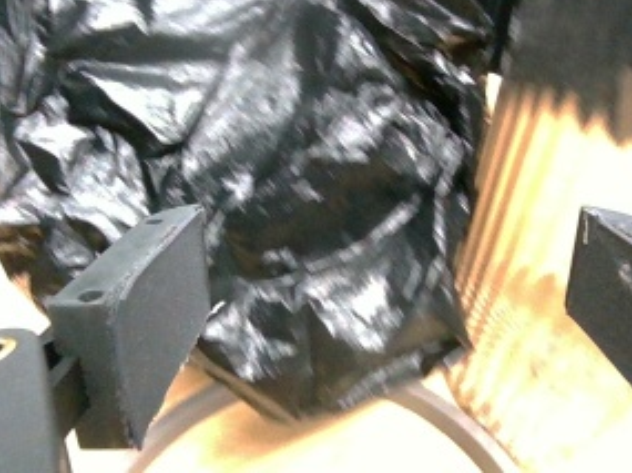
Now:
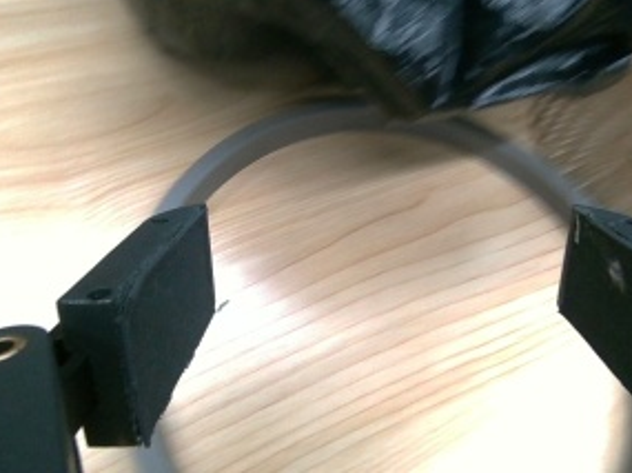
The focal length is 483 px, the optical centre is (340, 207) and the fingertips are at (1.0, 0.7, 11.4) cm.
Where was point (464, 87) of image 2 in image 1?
[320, 402]
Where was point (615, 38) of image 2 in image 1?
[441, 337]
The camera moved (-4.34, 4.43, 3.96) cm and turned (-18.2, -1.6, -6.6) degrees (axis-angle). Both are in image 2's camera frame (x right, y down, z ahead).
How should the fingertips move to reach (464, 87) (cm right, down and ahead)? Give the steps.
In image 1: (320, 402)
Lens distortion: small
Without the rotation = (320, 402) rotated by (18.2, 1.6, 6.6) degrees = (322, 237)
Disparity in y = 237 - 87 = 150 px
Pixels from centre = 237 - 207 = 30 px
Depth = (focal length × move down - pixels from centre × move ahead) / disparity = (483 × 4.43 - 30 × 3.96) / 150 = (2139.69 - 118.8) / 150 = 2020.89 / 150 = 13.5 cm
Right of the camera = (x - centre x) × depth / focal length = (464 - 340) × 13.5 / 483 = 3.5 cm
Down from the camera = (y - centre y) × depth / focal length = (87 - 207) × 13.5 / 483 = -3.4 cm
From the fingertips = (right, down, depth) - fingertips = (3.5, -3.4, 13.5) - (1.0, 0.7, 11.4) = (2.5, -4.1, 2.1) cm
Would the fingertips close on that exact spot? no
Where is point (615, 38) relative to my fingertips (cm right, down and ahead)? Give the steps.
In image 1: (441, 337)
Lens distortion: small
Without the rotation = (441, 337) rotated by (18.2, 1.6, 6.6) degrees = (445, 192)
Disparity in x = 445 - 615 = -170 px
Pixels from centre = 445 - 340 = 105 px
Depth = (focal length × move right - pixels from centre × move ahead) / disparity = (483 × (-4.34) - 105 × 3.96) / (-170) = (-2096.22 - 415.8) / (-170) = -2512.02 / (-170) = 14.8 cm
Right of the camera = (x - centre x) × depth / focal length = (615 - 340) × 14.8 / 483 = 8.4 cm
Down from the camera = (y - centre y) × depth / focal length = (38 - 207) × 14.8 / 483 = -5.2 cm
From the fingertips = (right, down, depth) - fingertips = (8.4, -5.2, 14.8) - (1.0, 0.7, 11.4) = (7.4, -5.9, 3.4) cm
Would the fingertips close on that exact spot? no
